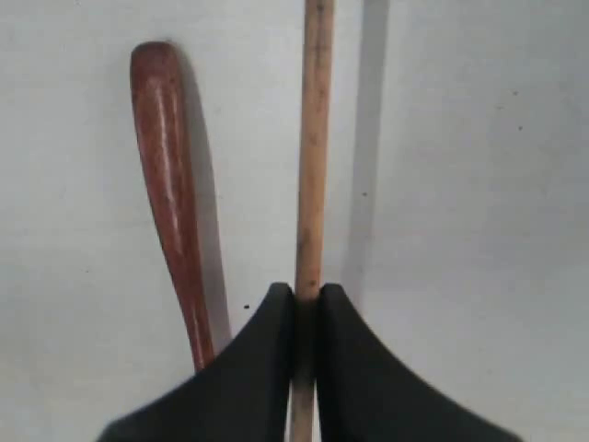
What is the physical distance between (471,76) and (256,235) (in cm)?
7.7

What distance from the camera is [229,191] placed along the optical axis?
0.468 ft

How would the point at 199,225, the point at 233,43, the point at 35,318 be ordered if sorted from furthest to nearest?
1. the point at 35,318
2. the point at 199,225
3. the point at 233,43

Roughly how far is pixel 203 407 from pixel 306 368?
0.04 m

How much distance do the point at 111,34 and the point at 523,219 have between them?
12.8 centimetres

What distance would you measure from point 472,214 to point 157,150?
0.09 m

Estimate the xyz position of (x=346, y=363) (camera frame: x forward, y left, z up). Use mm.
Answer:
(78, -9, -28)

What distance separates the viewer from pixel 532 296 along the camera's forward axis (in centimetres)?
12.9

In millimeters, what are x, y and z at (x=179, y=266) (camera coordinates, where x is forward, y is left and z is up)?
(140, 36, -20)

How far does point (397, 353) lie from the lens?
0.15 meters

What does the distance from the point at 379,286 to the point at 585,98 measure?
0.07 m

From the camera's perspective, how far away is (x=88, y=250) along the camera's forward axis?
0.546 feet

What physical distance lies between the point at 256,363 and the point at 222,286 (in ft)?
0.27

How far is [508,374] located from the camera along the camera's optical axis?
0.14m

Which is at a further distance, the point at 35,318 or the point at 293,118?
the point at 35,318

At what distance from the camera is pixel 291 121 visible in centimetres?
13.0

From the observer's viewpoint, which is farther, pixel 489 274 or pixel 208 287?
pixel 208 287

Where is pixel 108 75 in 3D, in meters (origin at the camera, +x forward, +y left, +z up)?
(0.141, 0.057, 0.039)

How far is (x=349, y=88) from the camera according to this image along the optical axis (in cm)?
12.3

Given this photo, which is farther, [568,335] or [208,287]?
[208,287]

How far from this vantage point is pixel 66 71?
0.473 ft

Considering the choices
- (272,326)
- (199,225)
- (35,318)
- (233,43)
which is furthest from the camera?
(35,318)

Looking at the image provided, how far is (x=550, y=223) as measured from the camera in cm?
12.1
